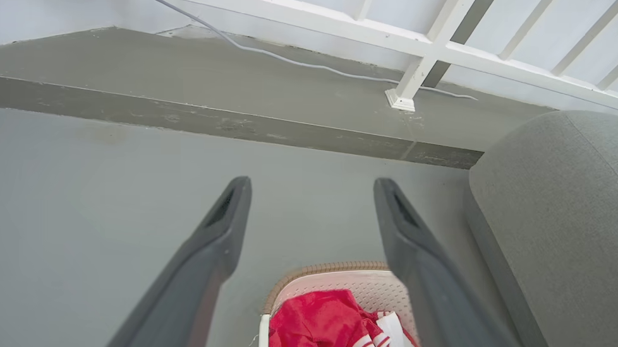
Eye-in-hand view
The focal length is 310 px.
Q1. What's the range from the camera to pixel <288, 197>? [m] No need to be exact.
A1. Maybe 0.62 metres.

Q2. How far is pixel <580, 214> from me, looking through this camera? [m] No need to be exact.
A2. 0.44 metres or so.

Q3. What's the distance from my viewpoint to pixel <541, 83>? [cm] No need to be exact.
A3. It's about 80 centimetres away.

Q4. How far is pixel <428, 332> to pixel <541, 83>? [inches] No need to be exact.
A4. Just about 39 inches.

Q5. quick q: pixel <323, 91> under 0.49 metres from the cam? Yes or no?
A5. no

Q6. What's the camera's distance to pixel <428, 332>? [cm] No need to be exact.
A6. Around 7 centimetres.

